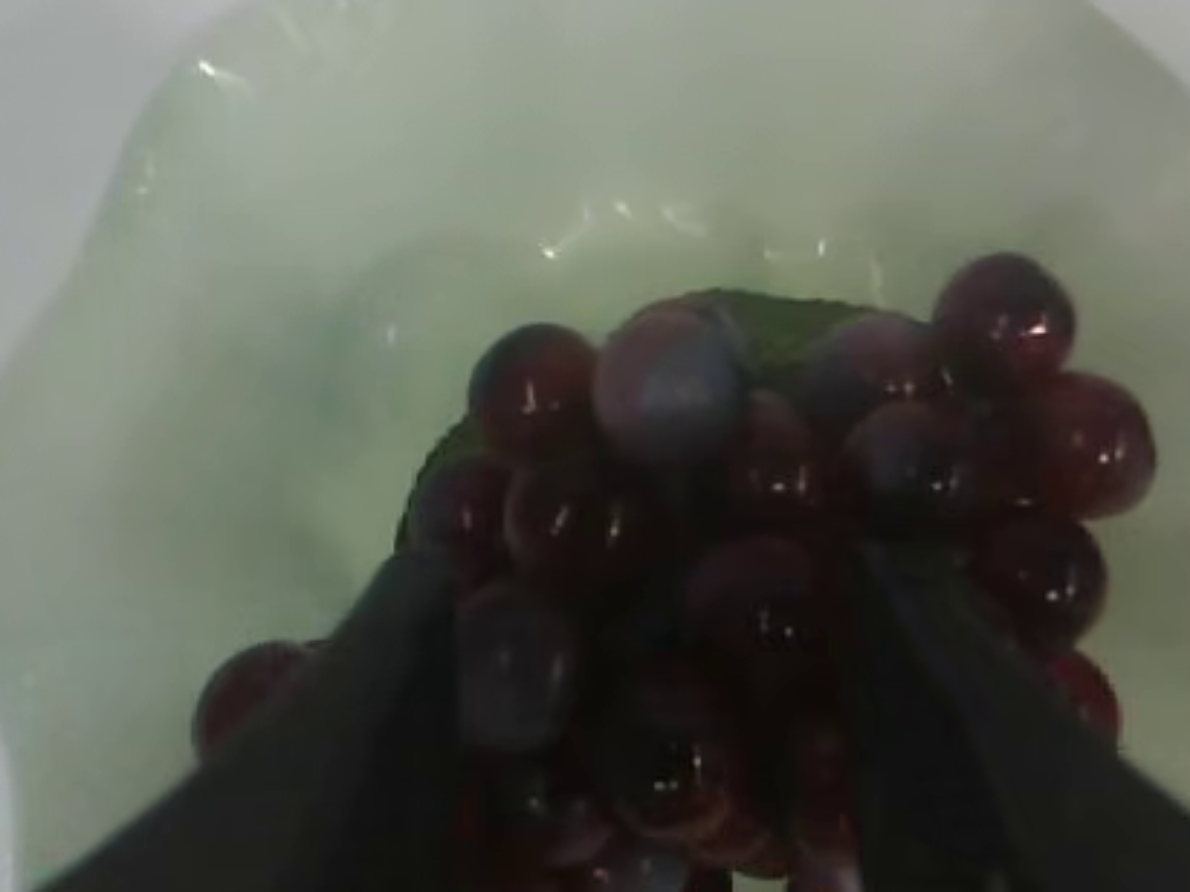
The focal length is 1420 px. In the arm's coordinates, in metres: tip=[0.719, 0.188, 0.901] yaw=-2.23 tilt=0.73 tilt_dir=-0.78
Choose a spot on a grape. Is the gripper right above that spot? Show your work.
Grape: at (519, 650)
Where the gripper would land: (610, 697)
Gap right in the picture ≈ -0.011 m
Gap up in the picture ≈ 0.004 m
Picture right, in the arm's axes = (cos(yaw), sin(yaw)) = (cos(-2.23), sin(-2.23)) = (-0.612, -0.790)
Picture up, in the arm's axes = (-sin(yaw), cos(yaw)) = (0.790, -0.612)
Move = gap right × picture right + gap up × picture up = -0.011 × (-0.612, -0.790) + 0.004 × (0.790, -0.612) = (0.010, 0.006) m
Goal = tip + move = (0.719, 0.188) + (0.010, 0.006) = (0.729, 0.194) m
Distance to move = √(0.010² + 0.006²) = 0.012 m
Lined up (within 0.02 m)? 0.012 < 0.02, so yes
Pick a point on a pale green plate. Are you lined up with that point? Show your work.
Pale green plate: at (595, 99)
Where the gripper would land: (610, 697)
Gap right in the picture ≈ 0.001 m
Gap up in the picture ≈ 0.111 m
Picture right, in the arm's axes = (cos(yaw), sin(yaw)) = (cos(-2.23), sin(-2.23)) = (-0.612, -0.790)
Picture up, in the arm's axes = (-sin(yaw), cos(yaw)) = (0.790, -0.612)
Move = gap right × picture right + gap up × picture up = 0.001 × (-0.612, -0.790) + 0.111 × (0.790, -0.612) = (0.087, -0.069) m
Goal = tip + move = (0.719, 0.188) + (0.087, -0.069) = (0.806, 0.119) m
Distance to move = √(0.087² + (-0.069)²) = 0.111 m
Lined up (within 0.02 m)? 0.111 ≥ 0.02, so no
